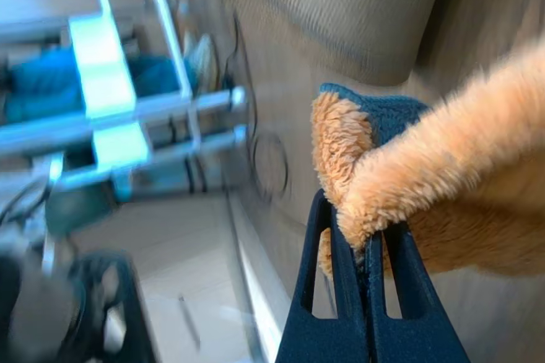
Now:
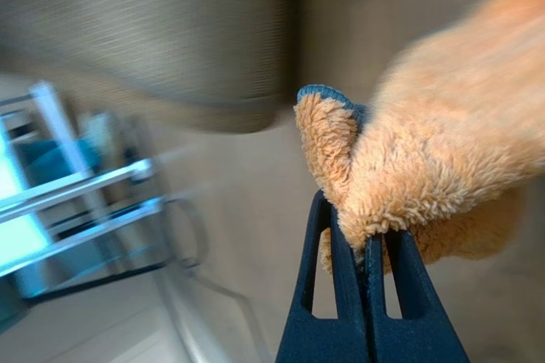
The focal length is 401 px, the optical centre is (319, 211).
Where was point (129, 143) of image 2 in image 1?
[230, 69]
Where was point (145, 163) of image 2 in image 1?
[240, 91]
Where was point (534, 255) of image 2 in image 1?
out of view
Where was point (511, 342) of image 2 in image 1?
out of view
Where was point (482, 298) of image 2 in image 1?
out of view
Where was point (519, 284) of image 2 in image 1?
out of view
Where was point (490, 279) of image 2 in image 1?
out of view
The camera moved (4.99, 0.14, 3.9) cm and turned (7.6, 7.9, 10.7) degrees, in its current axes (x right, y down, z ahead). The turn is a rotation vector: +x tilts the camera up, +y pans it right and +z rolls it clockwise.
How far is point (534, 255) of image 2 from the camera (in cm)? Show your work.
In image 1: out of view, so can't triangulate
Depth by eye ≈ 22.9 cm
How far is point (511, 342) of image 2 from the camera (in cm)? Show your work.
In image 1: out of view, so can't triangulate
Depth by eye ≈ 27.3 cm
